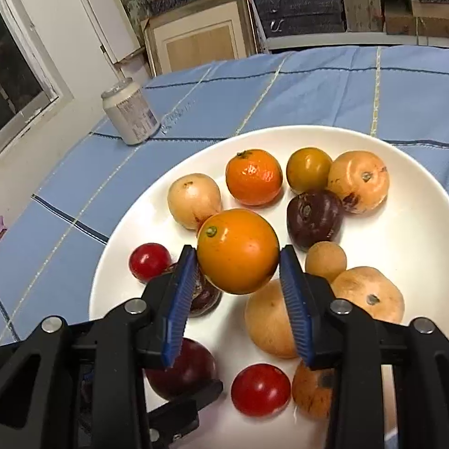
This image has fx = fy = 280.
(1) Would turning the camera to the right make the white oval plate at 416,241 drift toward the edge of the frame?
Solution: No.
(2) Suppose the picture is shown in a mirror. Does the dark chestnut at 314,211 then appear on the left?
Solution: Yes.
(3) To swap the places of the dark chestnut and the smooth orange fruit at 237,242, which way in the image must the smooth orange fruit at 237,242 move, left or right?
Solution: Right.
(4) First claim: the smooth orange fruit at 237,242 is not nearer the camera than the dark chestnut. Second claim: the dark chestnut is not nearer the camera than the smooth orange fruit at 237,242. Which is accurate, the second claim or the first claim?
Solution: The second claim.
